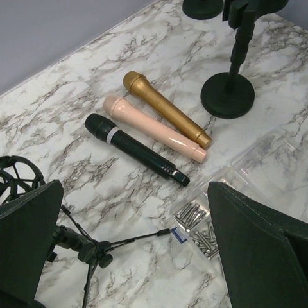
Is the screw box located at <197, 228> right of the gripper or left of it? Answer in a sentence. To center on the screw box located at <197, 228>, the arm must translate right.
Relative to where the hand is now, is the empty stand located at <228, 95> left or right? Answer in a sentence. The empty stand located at <228, 95> is positioned to the gripper's right.
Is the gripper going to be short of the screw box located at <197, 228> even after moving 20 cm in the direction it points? No
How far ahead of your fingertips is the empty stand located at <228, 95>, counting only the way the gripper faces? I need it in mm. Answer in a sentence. In the pointing direction, the distance still to close between the jaws and the empty stand located at <228, 95> is 348 mm.
